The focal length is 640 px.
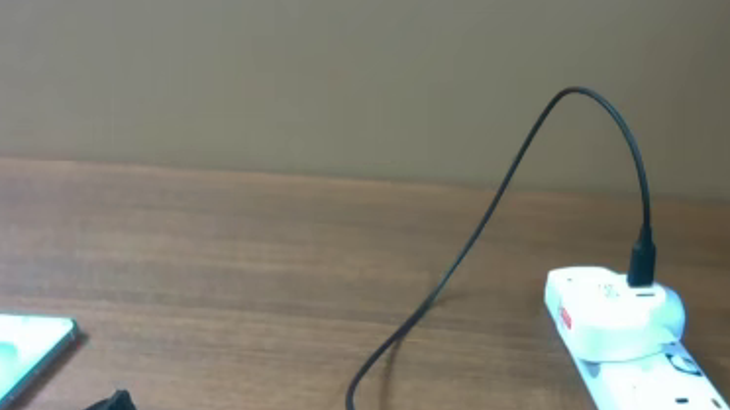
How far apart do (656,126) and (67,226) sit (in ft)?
1.731

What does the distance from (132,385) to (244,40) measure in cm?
34.3

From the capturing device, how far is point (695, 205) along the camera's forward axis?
1.916 feet

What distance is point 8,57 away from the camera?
2.141 ft

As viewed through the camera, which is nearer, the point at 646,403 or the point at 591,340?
the point at 646,403

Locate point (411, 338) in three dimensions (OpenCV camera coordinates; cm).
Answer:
(3.1, 8.6, 41.0)

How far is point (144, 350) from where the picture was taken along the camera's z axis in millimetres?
405

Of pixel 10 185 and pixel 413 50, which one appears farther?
pixel 10 185

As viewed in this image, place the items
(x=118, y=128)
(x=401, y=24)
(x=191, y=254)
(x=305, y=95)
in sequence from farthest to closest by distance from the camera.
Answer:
1. (x=118, y=128)
2. (x=305, y=95)
3. (x=401, y=24)
4. (x=191, y=254)

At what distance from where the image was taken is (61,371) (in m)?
0.391

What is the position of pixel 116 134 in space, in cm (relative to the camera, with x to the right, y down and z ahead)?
(-24.5, -7.1, 67.1)

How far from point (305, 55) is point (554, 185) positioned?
272 mm

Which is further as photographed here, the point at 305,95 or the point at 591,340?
the point at 305,95

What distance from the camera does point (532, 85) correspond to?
1.905 feet

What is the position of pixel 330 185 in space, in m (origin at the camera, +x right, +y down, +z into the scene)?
(-0.031, -0.019, 0.627)

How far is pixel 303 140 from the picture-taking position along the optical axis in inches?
25.26

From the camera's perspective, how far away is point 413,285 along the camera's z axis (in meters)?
0.465

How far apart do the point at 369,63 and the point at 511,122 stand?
14.5 centimetres

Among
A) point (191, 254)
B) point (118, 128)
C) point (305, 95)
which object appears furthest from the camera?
point (118, 128)

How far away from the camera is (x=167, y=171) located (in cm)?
65.7

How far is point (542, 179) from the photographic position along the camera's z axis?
620 millimetres

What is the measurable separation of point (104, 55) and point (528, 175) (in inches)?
16.66

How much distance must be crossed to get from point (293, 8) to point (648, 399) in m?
0.442
